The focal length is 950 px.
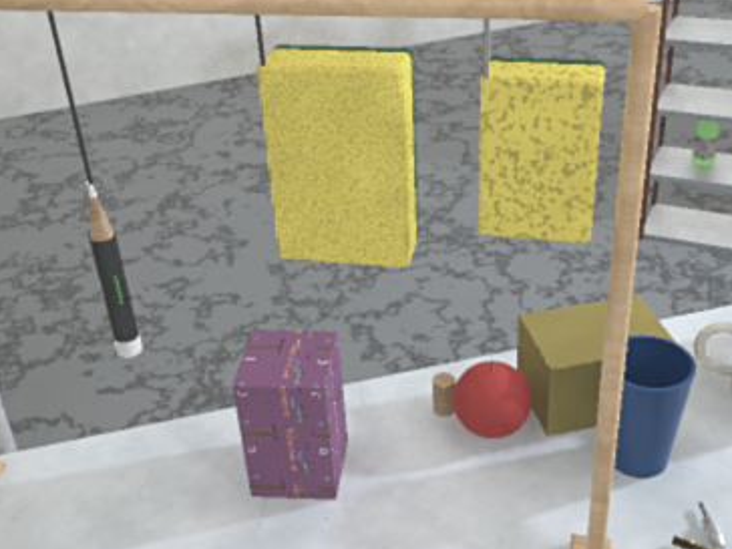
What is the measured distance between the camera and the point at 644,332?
0.797m

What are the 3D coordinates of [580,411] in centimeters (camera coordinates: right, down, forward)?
(18.0, 11.5, 79.5)

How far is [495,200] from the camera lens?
47.4 cm

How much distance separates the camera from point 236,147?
9.590ft

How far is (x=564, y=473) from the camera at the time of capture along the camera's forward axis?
767 millimetres

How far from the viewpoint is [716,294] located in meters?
2.109

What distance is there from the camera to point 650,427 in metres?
0.719

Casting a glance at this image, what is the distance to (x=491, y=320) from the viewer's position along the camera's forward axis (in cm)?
207.9

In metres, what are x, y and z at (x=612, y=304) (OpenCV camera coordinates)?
(0.128, 0.016, 0.488)

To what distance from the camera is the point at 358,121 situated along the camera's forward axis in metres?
0.469

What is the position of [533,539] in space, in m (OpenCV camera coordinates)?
(0.126, 0.199, 0.712)

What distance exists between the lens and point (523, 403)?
0.778m
